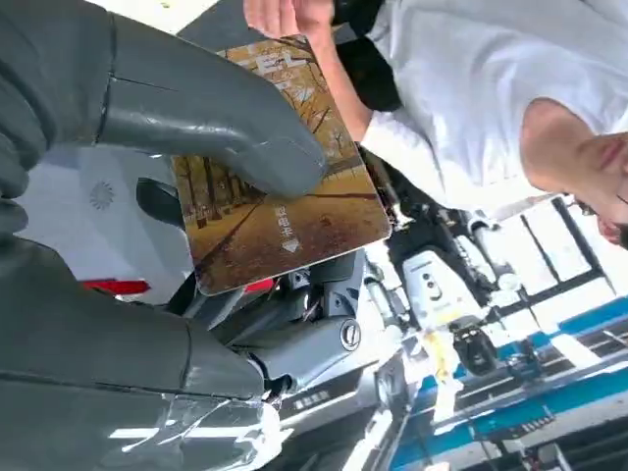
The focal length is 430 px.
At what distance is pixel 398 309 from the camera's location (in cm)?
230.7

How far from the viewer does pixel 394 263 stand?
7.234 ft

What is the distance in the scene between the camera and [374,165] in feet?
7.92

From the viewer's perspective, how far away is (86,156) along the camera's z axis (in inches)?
57.89

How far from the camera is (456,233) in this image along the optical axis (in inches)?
87.03

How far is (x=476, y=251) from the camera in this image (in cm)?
219.6

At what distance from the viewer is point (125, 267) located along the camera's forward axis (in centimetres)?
139.6

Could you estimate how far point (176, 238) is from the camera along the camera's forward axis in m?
1.40
